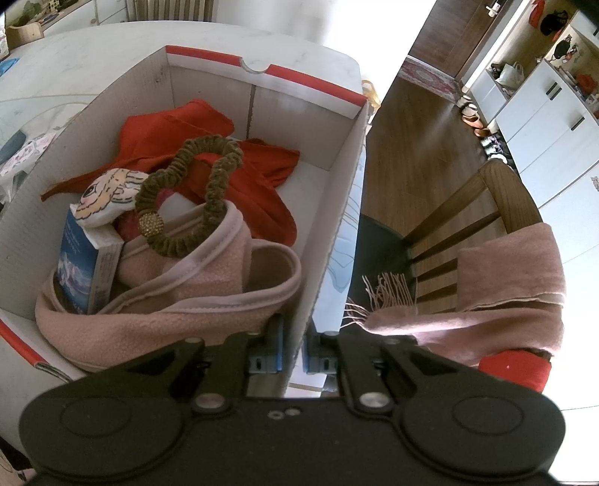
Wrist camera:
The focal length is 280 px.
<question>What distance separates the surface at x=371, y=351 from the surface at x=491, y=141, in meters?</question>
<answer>2.466 m</answer>
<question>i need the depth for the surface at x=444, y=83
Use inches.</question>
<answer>83.5 in</answer>
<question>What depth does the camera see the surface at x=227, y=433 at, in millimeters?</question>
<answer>41 mm</answer>
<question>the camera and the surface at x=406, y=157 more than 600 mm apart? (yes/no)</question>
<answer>yes</answer>
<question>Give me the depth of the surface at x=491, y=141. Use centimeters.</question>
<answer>180.8 cm</answer>
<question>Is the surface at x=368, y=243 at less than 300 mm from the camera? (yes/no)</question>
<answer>no</answer>
